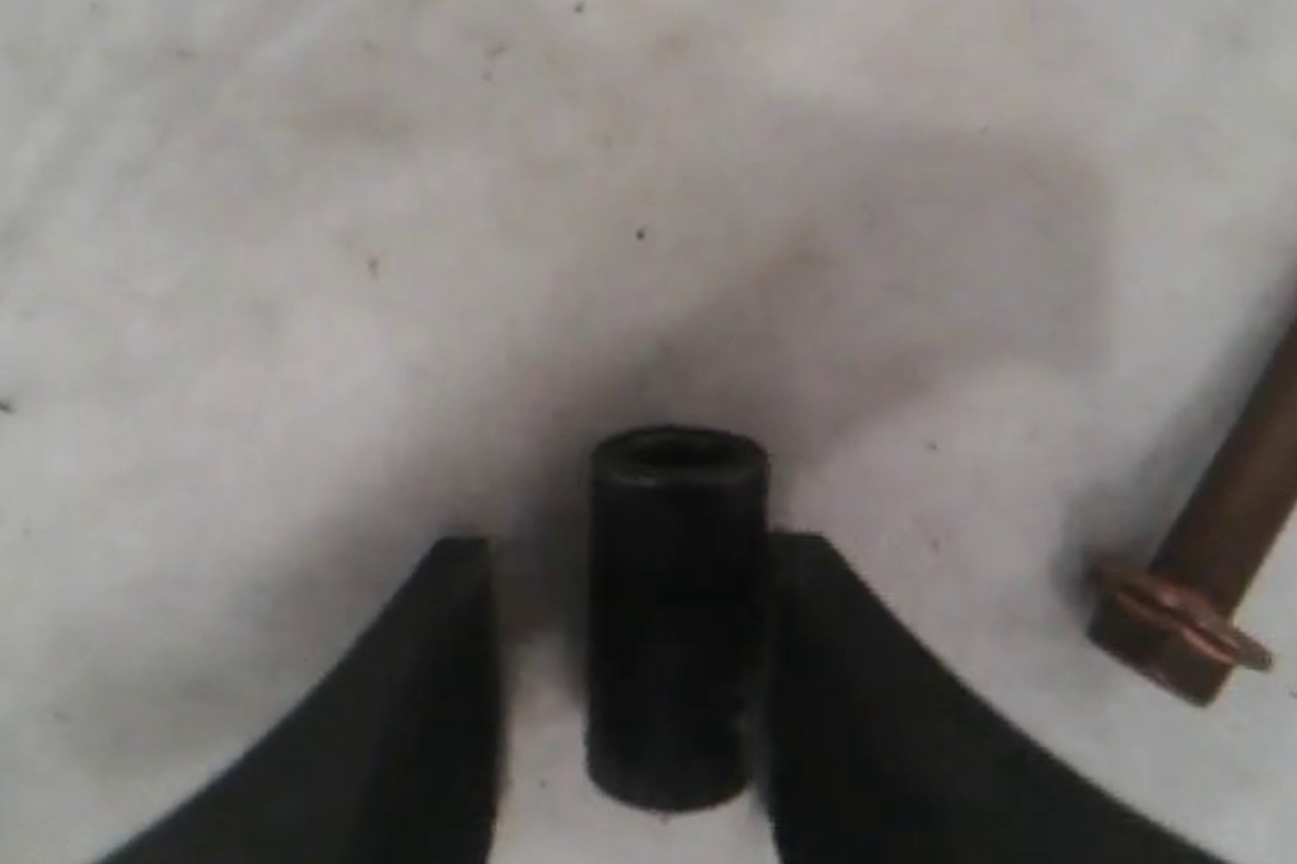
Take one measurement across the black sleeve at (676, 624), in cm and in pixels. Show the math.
Real span ≈ 3.7 cm
Opposite edges: (674, 811), (680, 427)
Apparent span = sqrt((680 - 674)^2 + (811 - 427)^2) = 384 px
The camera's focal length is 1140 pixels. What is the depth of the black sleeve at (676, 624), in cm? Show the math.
Depth = focal length * real span / apparent span = 1140 * 3.7 / 384 = 11.0 cm
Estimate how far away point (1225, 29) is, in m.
0.13
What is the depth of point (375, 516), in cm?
11.5
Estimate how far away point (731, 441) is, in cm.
11.7
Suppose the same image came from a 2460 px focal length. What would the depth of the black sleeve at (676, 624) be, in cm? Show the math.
Depth = focal length * real span / apparent span = 2460 * 3.7 / 384 = 23.7 cm
